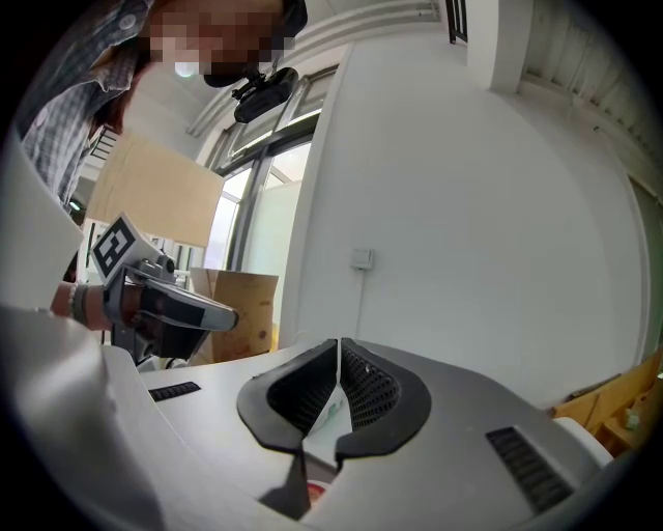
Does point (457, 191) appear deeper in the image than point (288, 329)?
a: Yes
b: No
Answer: b
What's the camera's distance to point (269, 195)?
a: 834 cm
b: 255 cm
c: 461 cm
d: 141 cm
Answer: d
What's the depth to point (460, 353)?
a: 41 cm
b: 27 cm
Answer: a
